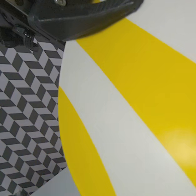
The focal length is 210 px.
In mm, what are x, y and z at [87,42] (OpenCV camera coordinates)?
(-5, -36, 162)

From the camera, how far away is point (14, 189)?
68.5cm

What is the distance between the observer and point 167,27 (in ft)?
0.35

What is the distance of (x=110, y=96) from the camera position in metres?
0.12

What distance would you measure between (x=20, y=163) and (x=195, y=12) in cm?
66.2

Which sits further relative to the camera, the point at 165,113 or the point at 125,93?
the point at 125,93

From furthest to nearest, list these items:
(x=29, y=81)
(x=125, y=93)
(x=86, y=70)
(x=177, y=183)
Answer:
(x=29, y=81) > (x=86, y=70) > (x=125, y=93) > (x=177, y=183)

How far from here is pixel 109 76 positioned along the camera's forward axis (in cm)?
12.9

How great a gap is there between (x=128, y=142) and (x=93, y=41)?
8.2 cm

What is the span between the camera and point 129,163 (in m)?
0.09

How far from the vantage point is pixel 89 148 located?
12.3 centimetres

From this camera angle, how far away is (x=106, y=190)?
0.333ft

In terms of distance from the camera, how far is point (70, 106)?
0.501ft

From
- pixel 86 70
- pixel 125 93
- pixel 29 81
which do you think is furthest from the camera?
pixel 29 81

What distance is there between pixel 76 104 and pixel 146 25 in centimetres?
6.5

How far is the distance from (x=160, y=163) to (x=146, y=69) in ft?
0.15

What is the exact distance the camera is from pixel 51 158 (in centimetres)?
69.8

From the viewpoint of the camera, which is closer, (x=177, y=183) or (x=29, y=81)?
(x=177, y=183)

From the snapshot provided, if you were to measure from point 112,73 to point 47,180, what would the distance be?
65.5 centimetres

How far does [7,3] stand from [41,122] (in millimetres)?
496

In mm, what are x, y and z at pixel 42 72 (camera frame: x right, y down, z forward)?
(-132, -59, 621)

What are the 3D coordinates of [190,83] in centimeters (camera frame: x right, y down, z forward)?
(4.1, -0.7, 8.8)
